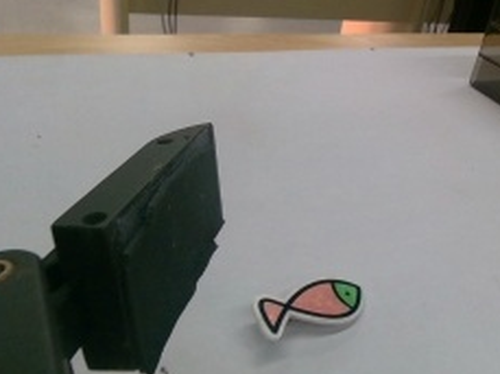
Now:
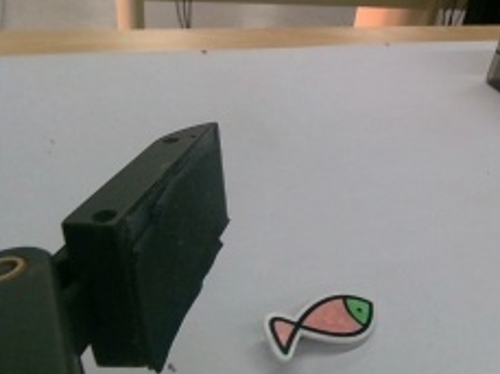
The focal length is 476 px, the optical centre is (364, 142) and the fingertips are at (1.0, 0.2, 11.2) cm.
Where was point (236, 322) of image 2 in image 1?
[227, 305]
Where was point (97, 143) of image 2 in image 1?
[84, 139]
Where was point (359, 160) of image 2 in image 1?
[346, 156]
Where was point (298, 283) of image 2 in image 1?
[286, 268]
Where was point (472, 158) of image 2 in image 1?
[457, 155]
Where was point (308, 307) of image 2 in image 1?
[297, 290]
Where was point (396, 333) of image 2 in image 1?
[384, 316]
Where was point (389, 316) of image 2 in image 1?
[377, 299]
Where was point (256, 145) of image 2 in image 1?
[244, 142]
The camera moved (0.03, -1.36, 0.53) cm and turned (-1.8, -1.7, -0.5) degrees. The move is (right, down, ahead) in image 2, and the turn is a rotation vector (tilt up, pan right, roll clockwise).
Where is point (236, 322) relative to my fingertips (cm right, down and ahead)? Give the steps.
Same point in image 1: (227, 305)
Lens distortion: small
With the camera's turn undone = (227, 305) rotated by (1.8, 1.7, 0.5) degrees = (242, 286)
Disparity in y = 286 - 322 = -36 px
Pixels from centre = 286 - 142 = 144 px
Depth = (focal length * move down - pixels from centre * move ahead) / disparity = (476 * (-1.36) - 144 * 0.53) / (-36) = (-647.36 - 76.32) / (-36) = -723.68 / (-36) = 20.1 cm
Right of the camera = (x - centre x) * depth / focal length = (236 - 364) * 20.1 / 476 = -5.4 cm
Down from the camera = (y - centre y) * depth / focal length = (322 - 142) * 20.1 / 476 = 7.6 cm
From the fingertips = (right, down, depth) - fingertips = (-5.4, 7.6, 20.1) - (1.0, 0.2, 11.2) = (-6.4, 7.4, 8.9) cm
Between the fingers? no
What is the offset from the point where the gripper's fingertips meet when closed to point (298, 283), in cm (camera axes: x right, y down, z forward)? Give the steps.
Same point in image 1: (286, 268)
Lens distortion: small
With the camera's turn undone = (286, 268) rotated by (1.8, 1.7, 0.5) degrees = (300, 251)
Disparity in y = 251 - 283 = -32 px
Pixels from centre = 251 - 142 = 109 px
Depth = (focal length * move down - pixels from centre * move ahead) / disparity = (476 * (-1.36) - 109 * 0.53) / (-32) = (-647.36 - 57.77) / (-32) = -705.13 / (-32) = 22.0 cm
Right of the camera = (x - centre x) * depth / focal length = (298 - 364) * 22.0 / 476 = -3.1 cm
Down from the camera = (y - centre y) * depth / focal length = (283 - 142) * 22.0 / 476 = 6.5 cm
From the fingertips = (right, down, depth) - fingertips = (-3.1, 6.5, 22.0) - (1.0, 0.2, 11.2) = (-4.1, 6.3, 10.8) cm
Between the fingers? no
